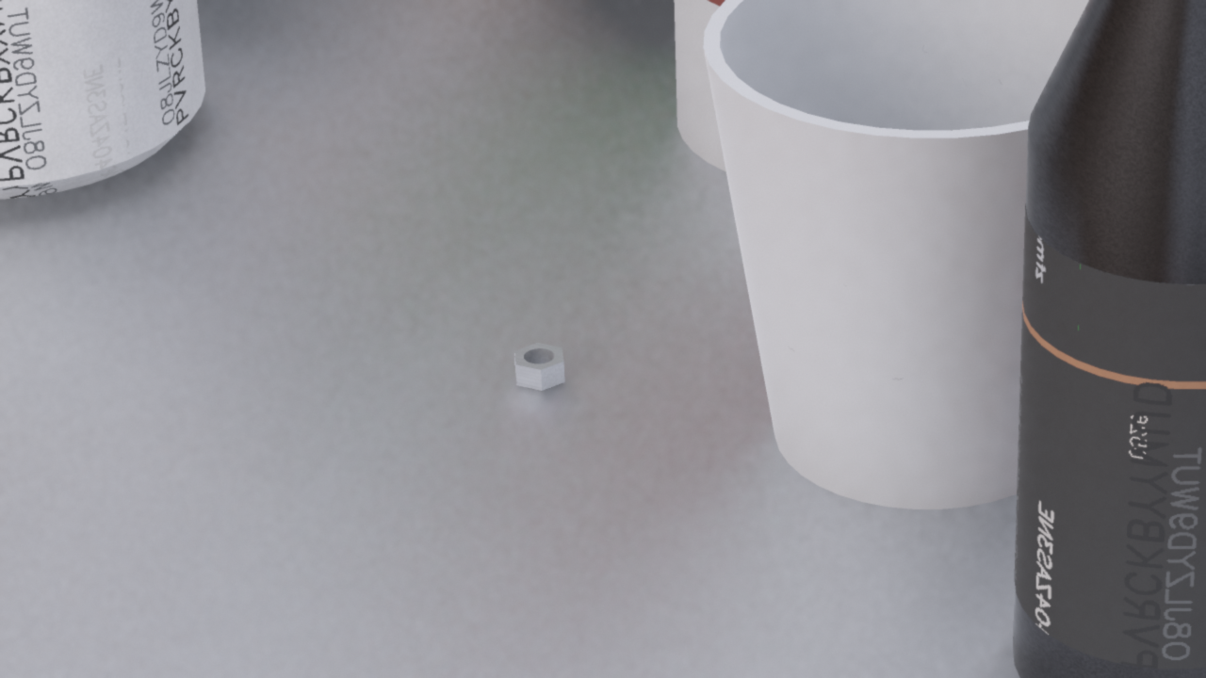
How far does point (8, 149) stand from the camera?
2.567 feet

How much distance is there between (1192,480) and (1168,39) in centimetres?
7.5

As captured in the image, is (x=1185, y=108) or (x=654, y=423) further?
(x=654, y=423)

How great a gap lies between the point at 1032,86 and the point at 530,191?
14.2cm

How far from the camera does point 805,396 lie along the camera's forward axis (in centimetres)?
66.8

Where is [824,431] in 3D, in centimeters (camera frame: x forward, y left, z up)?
(66.9, -4.2, -1.7)

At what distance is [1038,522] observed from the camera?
600 millimetres

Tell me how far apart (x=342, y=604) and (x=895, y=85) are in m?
0.151

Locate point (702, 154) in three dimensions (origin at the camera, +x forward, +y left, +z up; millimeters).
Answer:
(800, -22, 41)

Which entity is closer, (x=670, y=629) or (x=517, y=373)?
(x=670, y=629)

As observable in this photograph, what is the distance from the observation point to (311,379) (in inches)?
28.38

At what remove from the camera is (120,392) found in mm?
719

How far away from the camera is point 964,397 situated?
2.148ft

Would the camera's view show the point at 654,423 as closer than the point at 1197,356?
No

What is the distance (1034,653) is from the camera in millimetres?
614

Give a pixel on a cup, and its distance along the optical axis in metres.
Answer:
[887, 230], 0.632 metres

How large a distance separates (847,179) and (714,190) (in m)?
0.160

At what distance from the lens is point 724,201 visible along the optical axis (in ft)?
2.568
